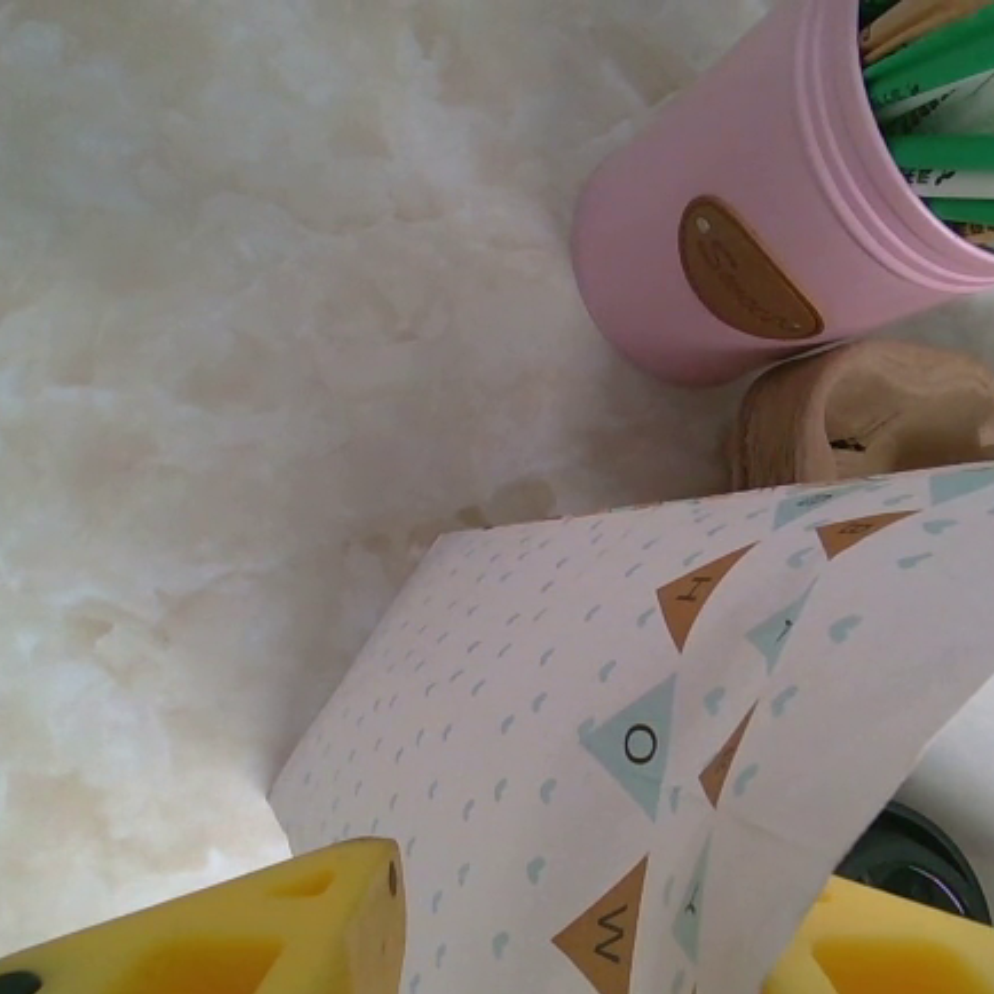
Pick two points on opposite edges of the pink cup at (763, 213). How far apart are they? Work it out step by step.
True span ≈ 9.5 cm
Opposite edges: (678, 98), (853, 335)
Span in pixels = √((853 - 678)² + (335 - 98)²) = 295 px
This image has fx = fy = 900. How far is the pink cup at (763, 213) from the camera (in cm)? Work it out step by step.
Depth = focal length × true span / span in pixels = 900 × 9.5 / 295 = 29.0 cm
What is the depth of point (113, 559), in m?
0.286
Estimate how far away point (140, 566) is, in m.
0.290
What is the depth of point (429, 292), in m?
0.331
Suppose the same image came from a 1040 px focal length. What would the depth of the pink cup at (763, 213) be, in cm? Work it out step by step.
Depth = focal length × true span / span in pixels = 1040 × 9.5 / 295 = 33.5 cm
